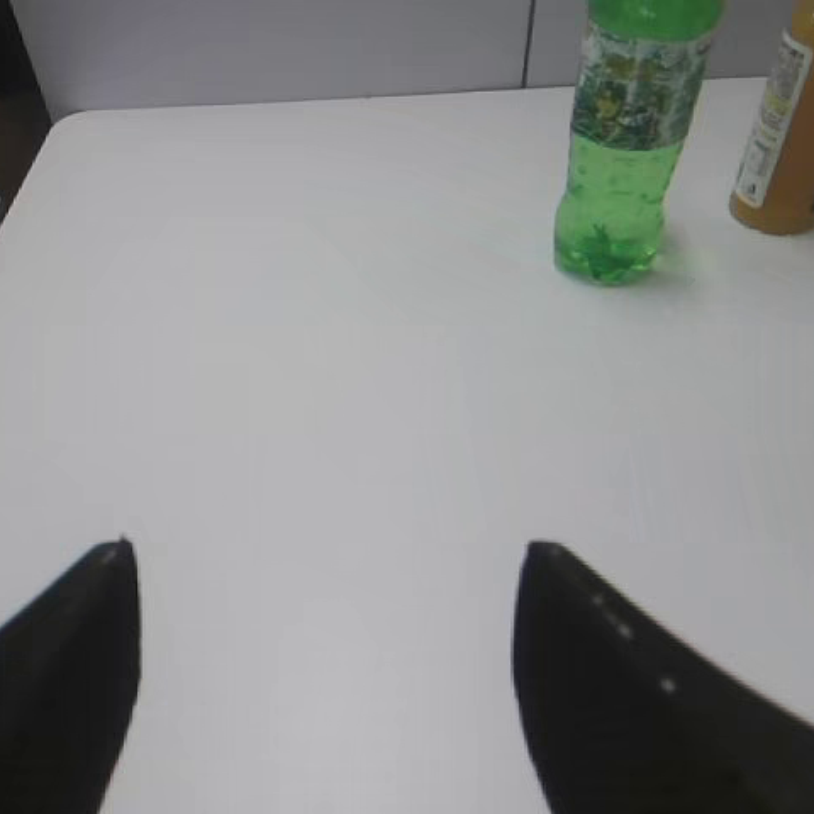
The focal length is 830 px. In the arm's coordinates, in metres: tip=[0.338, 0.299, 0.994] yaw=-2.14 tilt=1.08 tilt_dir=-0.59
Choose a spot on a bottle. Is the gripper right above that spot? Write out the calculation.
Bottle: pixel (645, 46)
Spot straight below the gripper: below the image
Error right in the image ≈ 0.144 m
Error up in the image ≈ 0.298 m
Image right, in the arm's axes = (cos(yaw), sin(yaw)) = (cos(-2.14), sin(-2.14)) = (-0.539, -0.842)
Image up, in the arm's axes = (-sin(yaw), cos(yaw)) = (0.842, -0.539)
Move = error right × image right + error up × image up = 0.144 × (-0.539, -0.842) + 0.298 × (0.842, -0.539) = (0.173, -0.282) m
New position = tip + move = (0.338, 0.299) + (0.173, -0.282) = (0.511, 0.017) m
Distance to move = √(0.173² + (-0.282)²) = 0.331 m
Lined up (within 0.02 m)? 0.331 ≥ 0.02, so no
